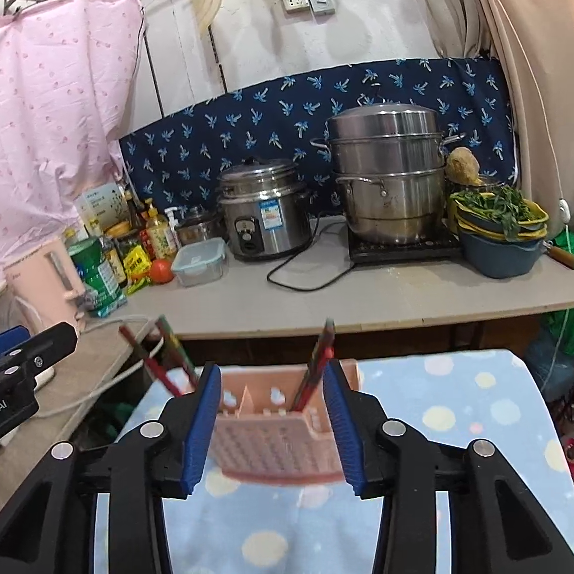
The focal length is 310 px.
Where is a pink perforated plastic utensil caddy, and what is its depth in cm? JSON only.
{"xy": [257, 446], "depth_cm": 29.7}
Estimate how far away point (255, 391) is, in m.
0.340
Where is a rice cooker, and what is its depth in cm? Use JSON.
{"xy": [262, 200], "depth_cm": 77.1}
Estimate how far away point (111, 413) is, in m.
0.649
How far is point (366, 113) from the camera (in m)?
0.551
